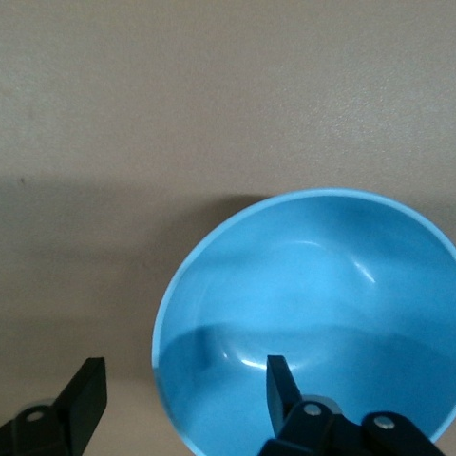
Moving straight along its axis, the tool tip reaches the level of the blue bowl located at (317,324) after 3 centimeters.
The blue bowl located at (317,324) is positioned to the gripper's right.
